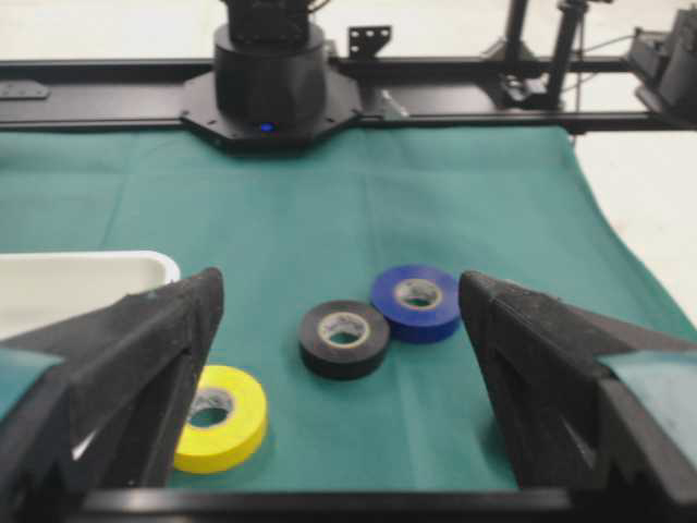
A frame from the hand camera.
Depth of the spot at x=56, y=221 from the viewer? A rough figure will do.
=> 64 cm.
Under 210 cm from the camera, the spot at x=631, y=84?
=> Yes.
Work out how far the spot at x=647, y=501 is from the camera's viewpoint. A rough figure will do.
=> 9 cm.
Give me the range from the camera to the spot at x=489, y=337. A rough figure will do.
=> 14 cm.
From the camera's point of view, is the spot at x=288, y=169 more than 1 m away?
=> No.
